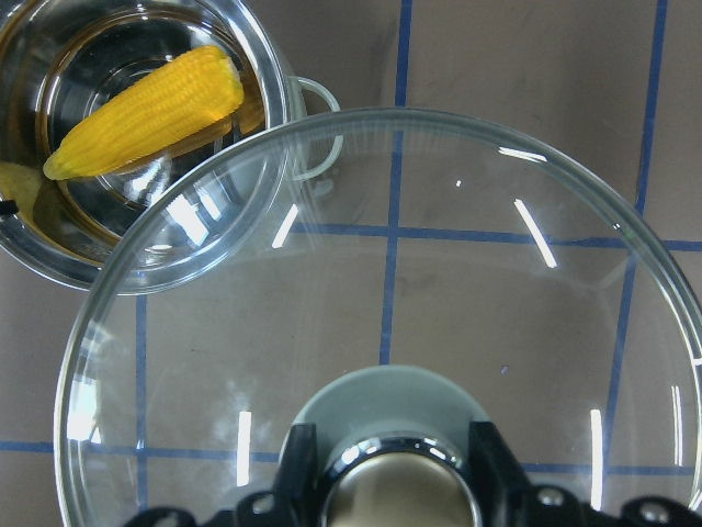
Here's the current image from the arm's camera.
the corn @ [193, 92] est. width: 50 millimetres
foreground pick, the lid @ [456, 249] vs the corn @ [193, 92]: the corn
